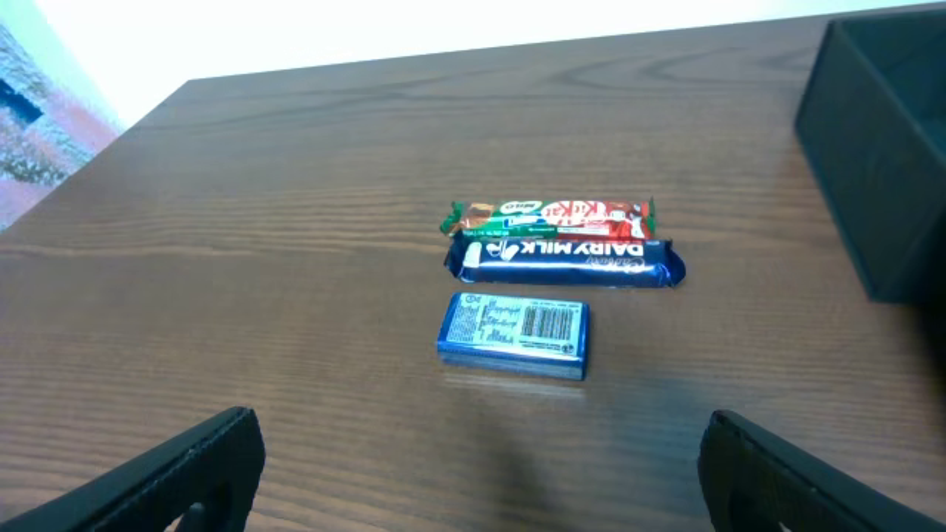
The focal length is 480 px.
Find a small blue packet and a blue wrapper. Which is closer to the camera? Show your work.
Small blue packet: at (507, 333), depth ~ 25.0 cm
Blue wrapper: at (523, 260), depth ~ 29.4 cm
Depths: 25.0 < 29.4
Closer to the camera: small blue packet
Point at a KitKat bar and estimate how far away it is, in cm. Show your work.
Position in the image: (572, 219)
Opposite edges: (444, 222), (653, 220)
Apparent size = sqrt((653 - 444)**2 + (222 - 220)**2) = 209 px
True size ~ 13.8 cm
Distance from the camera = focal length * true size / apparent size = 480 * 13.8 / 209 = 31.7 cm
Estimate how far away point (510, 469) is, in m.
0.224
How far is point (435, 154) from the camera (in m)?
0.423
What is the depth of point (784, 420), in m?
0.220
